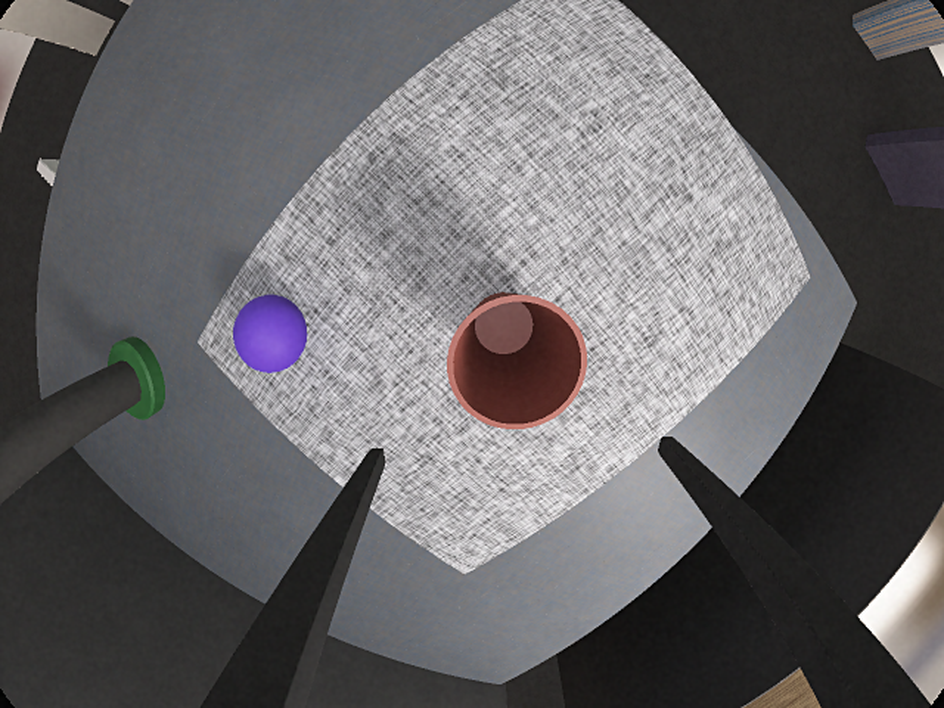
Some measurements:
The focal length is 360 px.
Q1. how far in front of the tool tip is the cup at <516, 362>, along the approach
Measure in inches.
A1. Around 5.5 in

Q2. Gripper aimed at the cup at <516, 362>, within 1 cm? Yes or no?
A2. No

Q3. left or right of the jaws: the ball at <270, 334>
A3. Left

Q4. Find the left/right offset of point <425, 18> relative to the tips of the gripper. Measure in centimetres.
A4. Left by 5.4 cm

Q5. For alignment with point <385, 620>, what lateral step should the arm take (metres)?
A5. Left by 0.131 m

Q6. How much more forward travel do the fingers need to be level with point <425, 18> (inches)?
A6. Around 6.6 in

